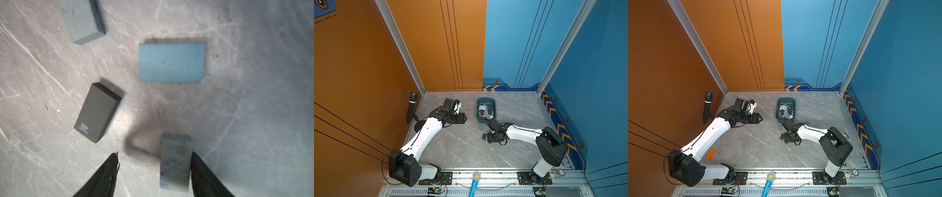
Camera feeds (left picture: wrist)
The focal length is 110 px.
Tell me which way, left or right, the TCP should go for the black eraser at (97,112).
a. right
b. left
b. left
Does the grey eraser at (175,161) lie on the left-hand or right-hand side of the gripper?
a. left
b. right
b. right
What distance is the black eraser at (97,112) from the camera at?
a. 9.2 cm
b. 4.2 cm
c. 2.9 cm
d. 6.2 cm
a. 9.2 cm
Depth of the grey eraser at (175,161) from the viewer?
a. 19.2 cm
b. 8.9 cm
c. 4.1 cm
b. 8.9 cm
